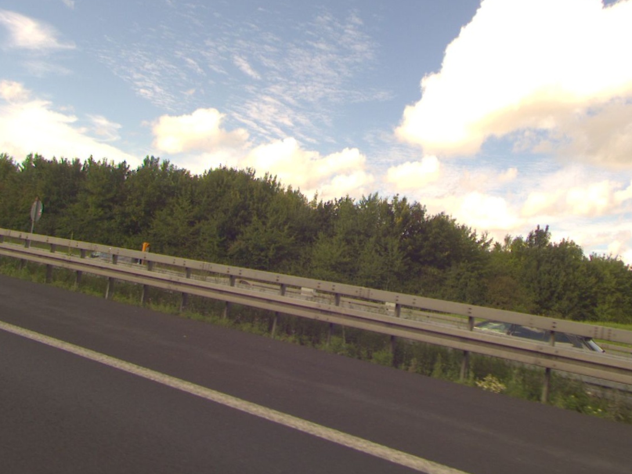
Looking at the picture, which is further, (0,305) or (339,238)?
(339,238)

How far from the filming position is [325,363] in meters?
8.32

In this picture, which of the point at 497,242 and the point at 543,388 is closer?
the point at 543,388

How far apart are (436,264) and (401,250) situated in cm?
416

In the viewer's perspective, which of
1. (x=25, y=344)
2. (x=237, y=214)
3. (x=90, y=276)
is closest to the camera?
(x=25, y=344)

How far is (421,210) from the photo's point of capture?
193ft

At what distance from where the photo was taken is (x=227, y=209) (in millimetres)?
63908

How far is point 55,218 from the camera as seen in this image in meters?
70.5

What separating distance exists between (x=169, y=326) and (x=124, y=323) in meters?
0.73

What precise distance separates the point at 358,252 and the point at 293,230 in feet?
27.5

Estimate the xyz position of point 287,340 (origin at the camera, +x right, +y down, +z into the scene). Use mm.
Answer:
(-531, 1902, 10850)

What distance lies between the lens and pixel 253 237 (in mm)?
58836

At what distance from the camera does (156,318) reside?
10.9 metres

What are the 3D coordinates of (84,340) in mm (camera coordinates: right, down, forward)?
(-3106, 1343, 7812)

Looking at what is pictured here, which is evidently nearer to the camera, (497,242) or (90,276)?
(90,276)

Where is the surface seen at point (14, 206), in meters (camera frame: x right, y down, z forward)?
(-36.89, -3.53, 72.52)

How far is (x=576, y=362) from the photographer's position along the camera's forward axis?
797 centimetres

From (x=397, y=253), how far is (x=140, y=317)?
4695 centimetres

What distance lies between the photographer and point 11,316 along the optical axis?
29.5 feet

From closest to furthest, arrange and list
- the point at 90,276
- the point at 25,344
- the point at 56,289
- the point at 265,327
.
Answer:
the point at 25,344
the point at 265,327
the point at 56,289
the point at 90,276

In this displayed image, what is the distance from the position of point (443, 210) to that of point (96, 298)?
1976 inches

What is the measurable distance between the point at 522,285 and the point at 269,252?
27.9 m

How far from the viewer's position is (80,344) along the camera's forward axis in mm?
7578
